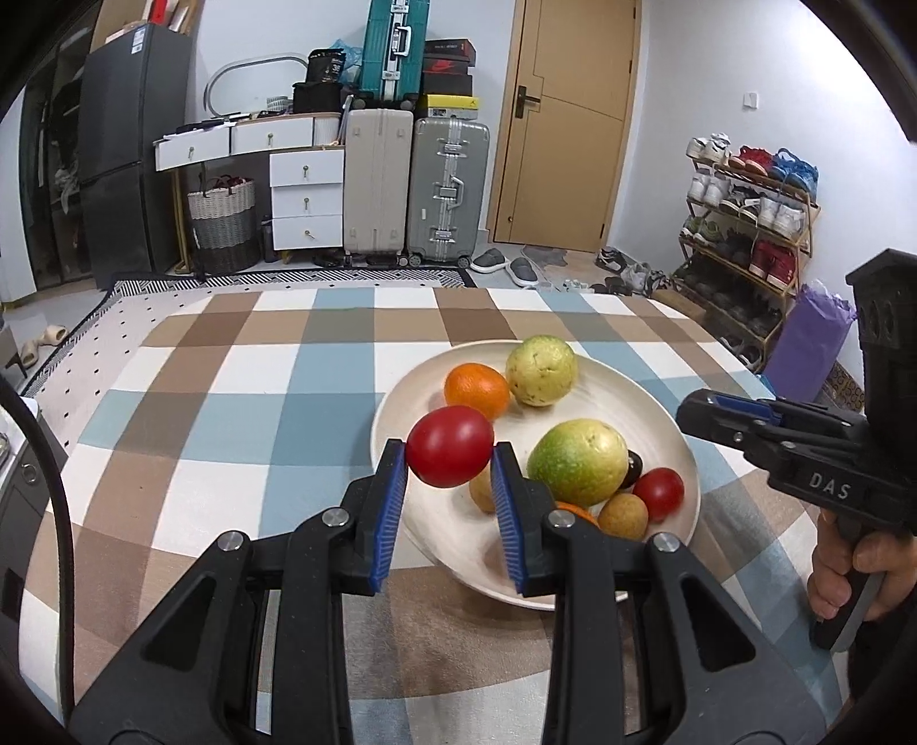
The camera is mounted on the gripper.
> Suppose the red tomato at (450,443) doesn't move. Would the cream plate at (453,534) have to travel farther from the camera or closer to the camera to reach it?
closer
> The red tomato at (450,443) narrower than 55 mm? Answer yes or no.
Yes.
